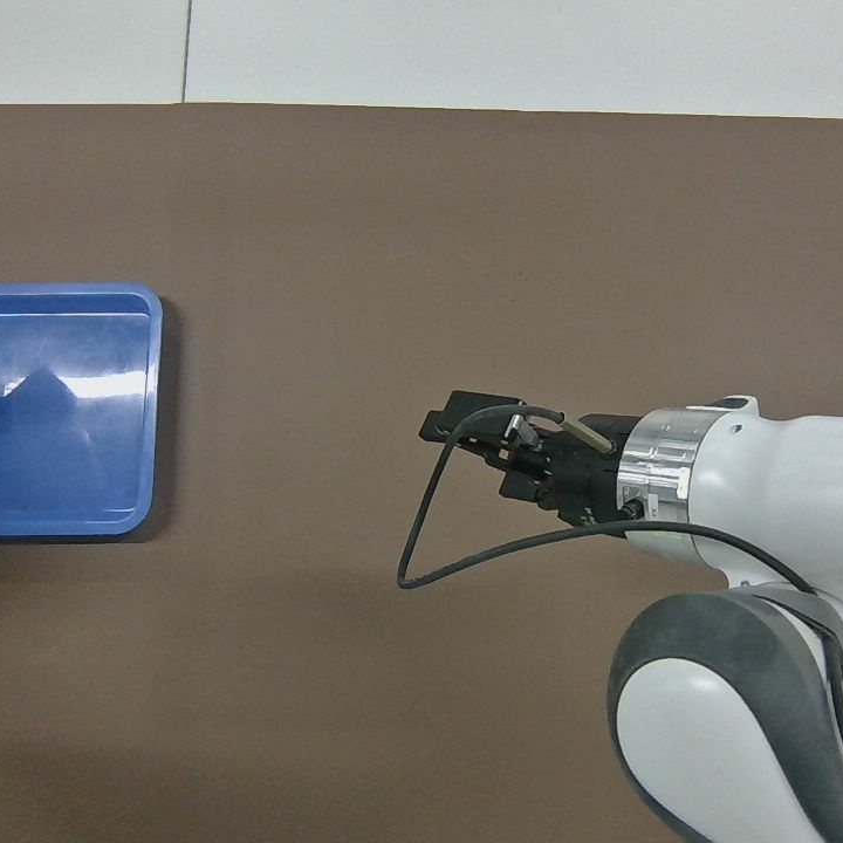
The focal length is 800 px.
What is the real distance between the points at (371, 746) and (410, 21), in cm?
82.2
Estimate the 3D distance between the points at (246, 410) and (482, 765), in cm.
45.5
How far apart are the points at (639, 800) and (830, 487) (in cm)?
16.3
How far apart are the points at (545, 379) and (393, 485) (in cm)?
20.2
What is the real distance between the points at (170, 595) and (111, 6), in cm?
69.3
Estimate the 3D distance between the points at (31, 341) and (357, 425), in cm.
37.5
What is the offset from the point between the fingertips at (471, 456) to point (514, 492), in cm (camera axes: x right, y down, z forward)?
3.2, 2.9, 1.6
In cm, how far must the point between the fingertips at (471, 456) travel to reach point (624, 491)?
17.9
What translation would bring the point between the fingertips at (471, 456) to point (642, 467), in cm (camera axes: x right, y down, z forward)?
10.4, 0.0, -15.8
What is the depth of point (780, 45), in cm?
95.5
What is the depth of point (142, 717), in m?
0.822
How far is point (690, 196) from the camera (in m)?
0.927
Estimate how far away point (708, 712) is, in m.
0.314
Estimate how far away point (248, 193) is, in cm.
91.9
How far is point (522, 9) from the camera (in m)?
0.957
